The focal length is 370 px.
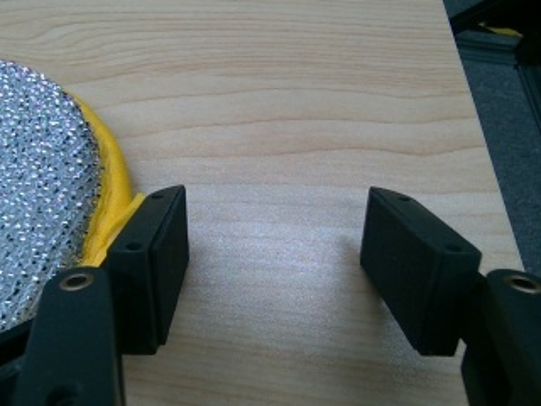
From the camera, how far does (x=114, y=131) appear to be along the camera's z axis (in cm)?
13.0

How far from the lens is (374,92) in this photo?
0.486 feet

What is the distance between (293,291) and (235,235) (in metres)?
0.024

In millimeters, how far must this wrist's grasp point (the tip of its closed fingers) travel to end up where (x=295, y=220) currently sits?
9

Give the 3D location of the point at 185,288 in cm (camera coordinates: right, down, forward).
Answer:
(-2.5, 2.5, 10.6)

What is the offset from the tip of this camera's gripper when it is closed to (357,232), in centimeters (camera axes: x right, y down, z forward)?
(2.6, 0.3, 0.6)

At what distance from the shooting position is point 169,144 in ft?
0.424

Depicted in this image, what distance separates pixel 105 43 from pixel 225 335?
0.427 feet

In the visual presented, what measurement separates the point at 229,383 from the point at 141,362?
0.024 m

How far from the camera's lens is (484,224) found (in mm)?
123

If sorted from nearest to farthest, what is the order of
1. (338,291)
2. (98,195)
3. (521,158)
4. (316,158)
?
1. (98,195)
2. (338,291)
3. (316,158)
4. (521,158)

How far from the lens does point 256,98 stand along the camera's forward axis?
0.466 feet

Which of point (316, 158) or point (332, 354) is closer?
point (332, 354)

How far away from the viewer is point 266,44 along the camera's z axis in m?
0.157

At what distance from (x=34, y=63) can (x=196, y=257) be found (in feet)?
0.361

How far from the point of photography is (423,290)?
2.87 inches

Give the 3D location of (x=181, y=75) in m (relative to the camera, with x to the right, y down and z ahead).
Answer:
(-0.036, -0.051, 0.146)

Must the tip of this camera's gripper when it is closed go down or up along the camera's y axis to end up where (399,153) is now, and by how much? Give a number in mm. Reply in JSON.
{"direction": "up", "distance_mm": 24}

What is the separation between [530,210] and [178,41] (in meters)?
0.839

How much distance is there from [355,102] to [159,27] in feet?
0.300

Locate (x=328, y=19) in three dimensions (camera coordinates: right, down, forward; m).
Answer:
(0.026, -0.083, 0.168)

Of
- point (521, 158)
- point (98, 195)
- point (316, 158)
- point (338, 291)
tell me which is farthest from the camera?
point (521, 158)

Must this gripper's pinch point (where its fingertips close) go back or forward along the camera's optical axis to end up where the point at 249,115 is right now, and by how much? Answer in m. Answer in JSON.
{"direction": "forward", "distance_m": 0.025}

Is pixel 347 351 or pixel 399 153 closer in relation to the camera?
pixel 347 351

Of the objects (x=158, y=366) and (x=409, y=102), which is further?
(x=409, y=102)

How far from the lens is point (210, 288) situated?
4.22 inches

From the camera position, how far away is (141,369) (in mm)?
96
